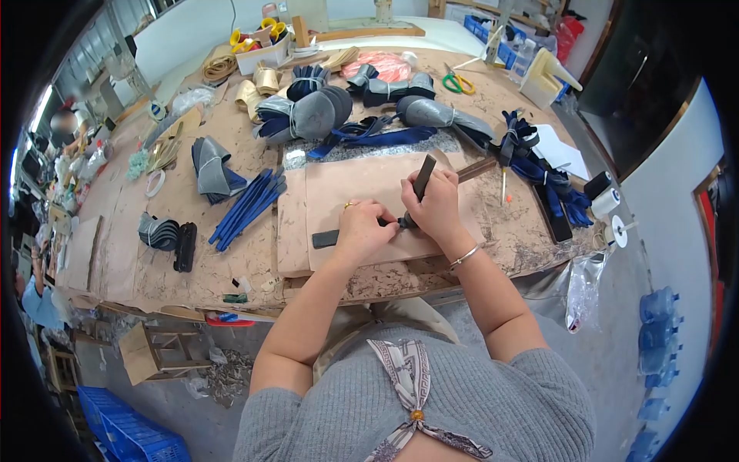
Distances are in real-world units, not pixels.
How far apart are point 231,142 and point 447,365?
66.9 cm

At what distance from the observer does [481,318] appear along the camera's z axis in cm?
32.9

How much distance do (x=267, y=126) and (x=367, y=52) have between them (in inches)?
16.95

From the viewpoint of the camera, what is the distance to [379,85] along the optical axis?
0.52 meters

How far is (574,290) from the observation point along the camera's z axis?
447 mm

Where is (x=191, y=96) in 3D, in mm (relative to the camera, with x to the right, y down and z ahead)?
(-609, -445, 532)

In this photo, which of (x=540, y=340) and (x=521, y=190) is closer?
(x=540, y=340)

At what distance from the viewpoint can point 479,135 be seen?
1.556 ft

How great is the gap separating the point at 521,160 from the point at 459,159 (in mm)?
162

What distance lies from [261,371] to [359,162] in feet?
1.34

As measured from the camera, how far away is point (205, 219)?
0.44m

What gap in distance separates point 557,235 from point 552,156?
212 mm

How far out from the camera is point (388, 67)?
59.9 centimetres

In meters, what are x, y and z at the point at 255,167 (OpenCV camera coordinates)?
(-0.266, -0.139, 0.488)

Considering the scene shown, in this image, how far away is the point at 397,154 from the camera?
476 mm

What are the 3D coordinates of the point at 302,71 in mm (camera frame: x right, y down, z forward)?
(-185, -416, 513)

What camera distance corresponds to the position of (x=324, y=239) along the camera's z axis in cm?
39.9

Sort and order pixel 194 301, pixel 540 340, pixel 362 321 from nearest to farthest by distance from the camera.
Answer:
pixel 540 340
pixel 194 301
pixel 362 321

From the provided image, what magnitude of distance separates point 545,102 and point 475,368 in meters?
0.82

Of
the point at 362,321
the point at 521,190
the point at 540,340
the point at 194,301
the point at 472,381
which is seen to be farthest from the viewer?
the point at 362,321

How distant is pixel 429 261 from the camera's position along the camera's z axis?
0.41m

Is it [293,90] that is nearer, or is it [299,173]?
[299,173]

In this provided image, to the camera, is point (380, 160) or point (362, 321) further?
point (362, 321)
